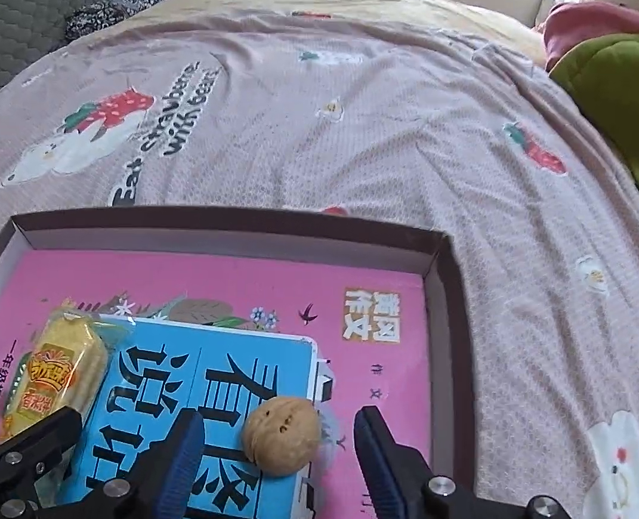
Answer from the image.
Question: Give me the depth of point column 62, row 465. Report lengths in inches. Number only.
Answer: 4.8

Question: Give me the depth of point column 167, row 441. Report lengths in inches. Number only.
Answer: 3.5

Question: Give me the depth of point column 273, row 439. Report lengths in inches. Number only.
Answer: 5.0

